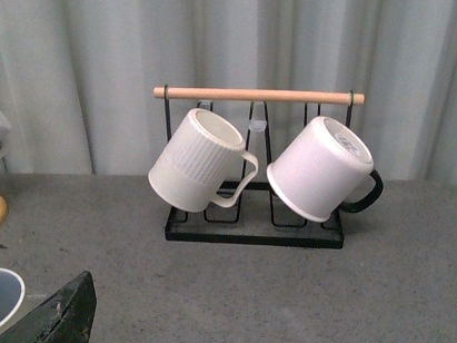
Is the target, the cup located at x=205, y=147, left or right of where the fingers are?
left
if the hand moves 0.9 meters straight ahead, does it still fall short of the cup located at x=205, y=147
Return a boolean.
false
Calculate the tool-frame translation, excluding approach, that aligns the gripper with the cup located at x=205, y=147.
0.038 meters to the left and 0.136 meters down
